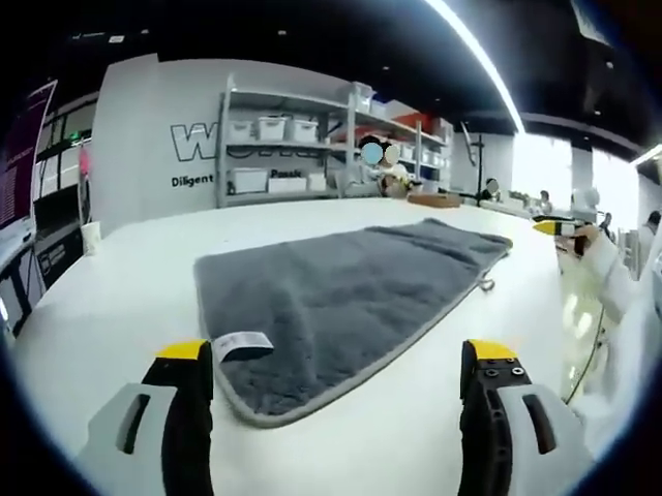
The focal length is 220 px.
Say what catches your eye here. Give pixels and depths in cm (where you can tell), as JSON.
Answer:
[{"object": "white sleeve", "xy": [611, 284]}, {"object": "white care label", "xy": [243, 343], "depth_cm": 15.7}, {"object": "white desk", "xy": [114, 300]}, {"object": "grey towel", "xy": [340, 300], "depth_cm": 24.9}]

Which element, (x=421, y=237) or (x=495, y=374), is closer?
(x=495, y=374)

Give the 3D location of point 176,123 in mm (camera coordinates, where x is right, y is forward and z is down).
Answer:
(-1843, 1741, -1444)

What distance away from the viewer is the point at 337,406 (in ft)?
0.40

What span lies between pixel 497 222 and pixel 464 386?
45.89 inches

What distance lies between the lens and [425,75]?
2.57 m

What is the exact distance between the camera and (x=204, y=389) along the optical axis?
7.0 cm

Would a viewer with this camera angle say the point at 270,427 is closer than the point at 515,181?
Yes

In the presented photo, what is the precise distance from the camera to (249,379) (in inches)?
5.17

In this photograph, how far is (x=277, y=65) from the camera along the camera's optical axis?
219.8 cm

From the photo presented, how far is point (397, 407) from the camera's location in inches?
4.64

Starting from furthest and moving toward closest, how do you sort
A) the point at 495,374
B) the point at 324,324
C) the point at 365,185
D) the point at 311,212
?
the point at 365,185, the point at 311,212, the point at 324,324, the point at 495,374

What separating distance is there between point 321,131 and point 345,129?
0.42 meters

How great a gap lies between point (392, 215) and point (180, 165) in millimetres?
2443

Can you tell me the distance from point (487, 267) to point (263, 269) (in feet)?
1.32

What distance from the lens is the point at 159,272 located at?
0.951ft

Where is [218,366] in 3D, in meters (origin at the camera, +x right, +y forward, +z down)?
(-0.091, 0.137, 0.094)

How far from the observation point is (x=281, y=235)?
0.52 meters
